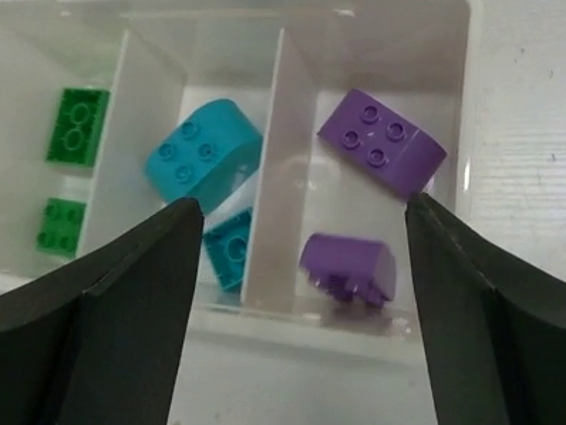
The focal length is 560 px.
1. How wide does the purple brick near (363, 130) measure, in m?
About 0.031 m, judging by the image.
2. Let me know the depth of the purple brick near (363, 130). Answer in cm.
Its depth is about 28.3 cm.
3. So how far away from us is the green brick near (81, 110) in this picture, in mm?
Close to 339 mm.
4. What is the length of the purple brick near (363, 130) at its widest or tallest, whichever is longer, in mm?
I'd say 59 mm.
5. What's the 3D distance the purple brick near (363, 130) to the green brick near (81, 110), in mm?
Somewhere around 176 mm.
